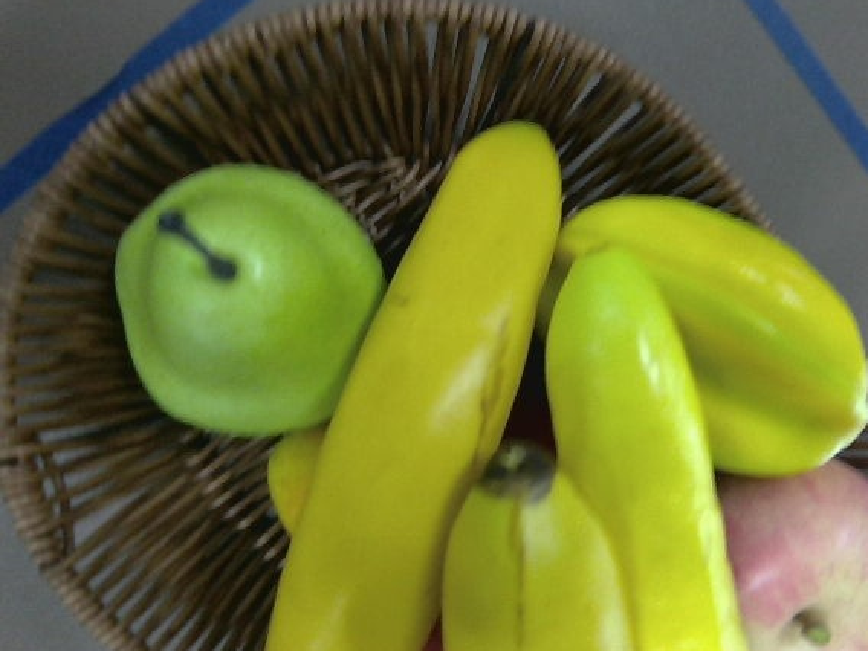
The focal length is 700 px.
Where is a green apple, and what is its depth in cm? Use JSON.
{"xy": [266, 362], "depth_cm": 16.7}
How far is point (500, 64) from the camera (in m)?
0.209
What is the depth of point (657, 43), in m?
0.240
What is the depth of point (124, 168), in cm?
19.4
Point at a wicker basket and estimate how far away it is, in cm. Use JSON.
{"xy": [144, 515], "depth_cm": 21.5}
